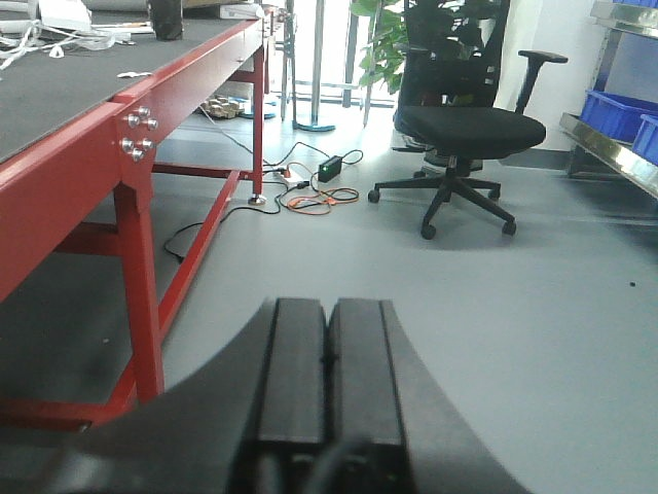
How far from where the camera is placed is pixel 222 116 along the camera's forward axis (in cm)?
330.2

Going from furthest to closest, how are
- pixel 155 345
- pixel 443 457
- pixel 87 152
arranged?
pixel 155 345 → pixel 87 152 → pixel 443 457

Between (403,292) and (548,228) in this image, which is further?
(548,228)

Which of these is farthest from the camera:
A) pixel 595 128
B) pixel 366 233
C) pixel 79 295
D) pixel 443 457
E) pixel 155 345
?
pixel 595 128

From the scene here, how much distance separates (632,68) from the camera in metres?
2.548

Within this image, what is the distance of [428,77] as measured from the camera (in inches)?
86.52

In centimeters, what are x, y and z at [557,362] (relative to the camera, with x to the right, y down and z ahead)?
(67.3, 39.0, 143.9)

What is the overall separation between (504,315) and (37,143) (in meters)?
1.450

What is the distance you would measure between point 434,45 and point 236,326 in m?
1.759

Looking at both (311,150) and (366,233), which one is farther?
(311,150)

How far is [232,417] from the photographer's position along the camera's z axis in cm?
7.5

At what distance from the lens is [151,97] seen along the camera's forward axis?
78.5 cm

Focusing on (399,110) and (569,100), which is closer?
(399,110)

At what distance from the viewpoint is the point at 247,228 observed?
6.582 feet

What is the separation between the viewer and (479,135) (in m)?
1.847

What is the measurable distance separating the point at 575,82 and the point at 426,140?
3.866 ft

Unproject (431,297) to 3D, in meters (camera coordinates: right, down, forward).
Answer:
(0.372, 0.243, 1.671)

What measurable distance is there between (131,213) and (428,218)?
56.99 inches

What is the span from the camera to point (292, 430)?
0.079 metres

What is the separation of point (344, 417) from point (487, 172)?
287.8 cm

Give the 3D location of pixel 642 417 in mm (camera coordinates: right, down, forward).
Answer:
(809, 483, 1275)

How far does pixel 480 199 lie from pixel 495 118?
1.095 feet

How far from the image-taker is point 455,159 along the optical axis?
7.071 feet
